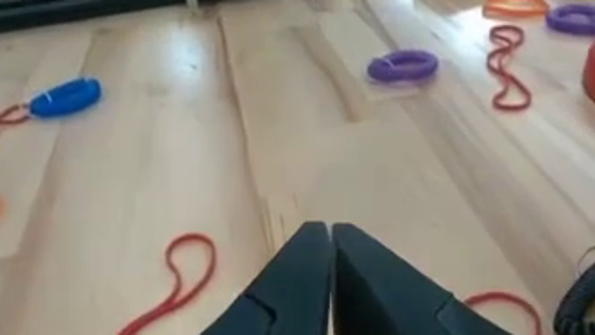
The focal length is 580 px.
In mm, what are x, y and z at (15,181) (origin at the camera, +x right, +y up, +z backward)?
(-188, -9, -381)

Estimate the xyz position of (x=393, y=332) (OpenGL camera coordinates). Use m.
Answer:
(0.011, -0.019, -0.067)

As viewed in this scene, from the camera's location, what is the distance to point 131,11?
2.166ft

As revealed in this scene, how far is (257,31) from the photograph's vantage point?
56.9 cm

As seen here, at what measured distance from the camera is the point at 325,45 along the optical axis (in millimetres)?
522

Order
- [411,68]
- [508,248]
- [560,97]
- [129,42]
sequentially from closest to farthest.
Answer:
[508,248] < [560,97] < [411,68] < [129,42]

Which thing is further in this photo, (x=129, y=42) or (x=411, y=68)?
(x=129, y=42)

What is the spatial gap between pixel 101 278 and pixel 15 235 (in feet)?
0.246

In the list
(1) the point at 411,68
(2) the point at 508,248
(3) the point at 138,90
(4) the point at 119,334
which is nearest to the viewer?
(4) the point at 119,334

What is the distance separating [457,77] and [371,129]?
101mm

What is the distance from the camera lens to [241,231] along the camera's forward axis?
12.51 inches

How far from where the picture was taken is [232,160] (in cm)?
37.9

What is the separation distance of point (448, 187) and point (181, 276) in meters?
0.156

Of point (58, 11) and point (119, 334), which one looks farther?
point (58, 11)

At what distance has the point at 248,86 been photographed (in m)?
0.466

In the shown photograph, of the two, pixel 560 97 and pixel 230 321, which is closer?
pixel 230 321

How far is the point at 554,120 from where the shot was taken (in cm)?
38.2

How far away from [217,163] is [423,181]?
131mm

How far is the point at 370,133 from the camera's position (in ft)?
1.282

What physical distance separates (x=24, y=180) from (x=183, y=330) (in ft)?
0.616

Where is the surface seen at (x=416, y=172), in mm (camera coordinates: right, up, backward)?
(71, -3, -349)

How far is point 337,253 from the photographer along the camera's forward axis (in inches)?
3.61

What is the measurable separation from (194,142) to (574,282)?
248 millimetres
